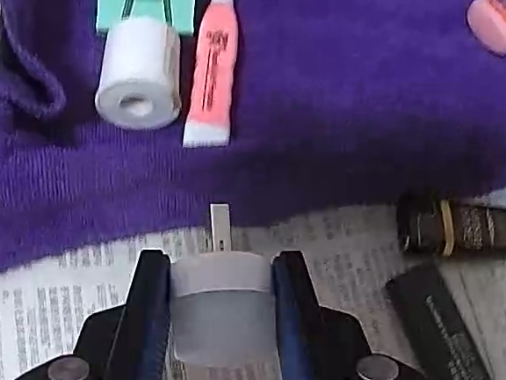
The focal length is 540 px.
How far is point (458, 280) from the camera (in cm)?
19.2
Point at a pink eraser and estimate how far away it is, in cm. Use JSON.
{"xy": [497, 21], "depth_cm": 25.1}
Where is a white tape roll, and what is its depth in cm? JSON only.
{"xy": [137, 78], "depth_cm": 17.9}
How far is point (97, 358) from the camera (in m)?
0.083
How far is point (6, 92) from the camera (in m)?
0.158
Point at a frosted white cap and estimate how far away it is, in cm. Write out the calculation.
Location: (219, 307)
Opposite edges: (171, 286), (272, 285)
Span in the image = √((272 - 171)² + (286 - 285)²) = 101 px
Physical span ≈ 2.1 cm
Distance = focal length × physical span / span in the image = 540 × 2.1 / 101 = 11.2 cm
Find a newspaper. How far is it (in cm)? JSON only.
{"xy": [1, 332], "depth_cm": 15.5}
